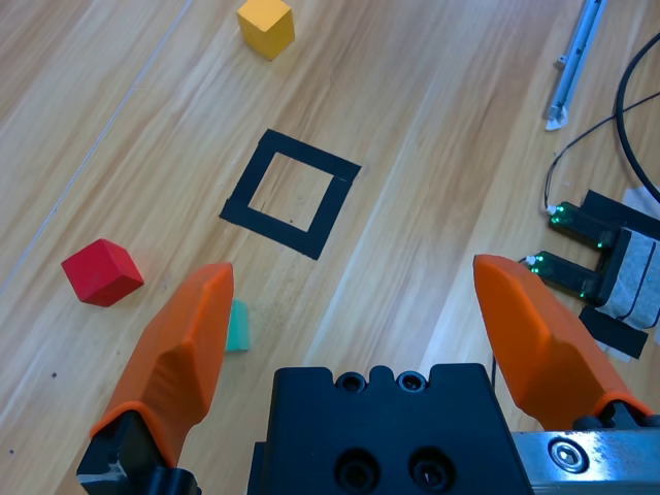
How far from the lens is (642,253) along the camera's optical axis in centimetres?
34.1

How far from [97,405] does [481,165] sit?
1.337 feet

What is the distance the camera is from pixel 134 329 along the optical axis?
360 millimetres

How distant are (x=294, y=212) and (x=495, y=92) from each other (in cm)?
23.7

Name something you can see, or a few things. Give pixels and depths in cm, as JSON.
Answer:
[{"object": "yellow cube", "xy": [266, 27], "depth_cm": 38.7}, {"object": "dark tape square", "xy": [291, 192], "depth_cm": 38.7}, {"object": "green cube", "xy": [238, 326], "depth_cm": 33.6}, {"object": "red cube", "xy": [101, 272], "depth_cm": 33.3}]

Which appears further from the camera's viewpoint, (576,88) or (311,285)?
(576,88)

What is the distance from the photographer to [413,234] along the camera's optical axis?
1.220ft

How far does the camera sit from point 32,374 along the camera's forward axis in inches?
13.91

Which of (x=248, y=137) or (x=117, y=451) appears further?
(x=248, y=137)

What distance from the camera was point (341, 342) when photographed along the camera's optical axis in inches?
13.78

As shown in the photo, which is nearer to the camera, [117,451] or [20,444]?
[117,451]

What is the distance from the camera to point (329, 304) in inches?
14.12

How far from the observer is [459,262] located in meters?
0.364

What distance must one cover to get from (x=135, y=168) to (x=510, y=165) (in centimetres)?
36.5

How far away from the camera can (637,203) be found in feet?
1.217

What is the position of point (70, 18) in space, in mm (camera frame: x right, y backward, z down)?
(-289, -449, -261)

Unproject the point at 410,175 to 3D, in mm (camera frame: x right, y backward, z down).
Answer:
(78, -386, -71)

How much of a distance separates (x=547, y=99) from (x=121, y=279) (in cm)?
43.3
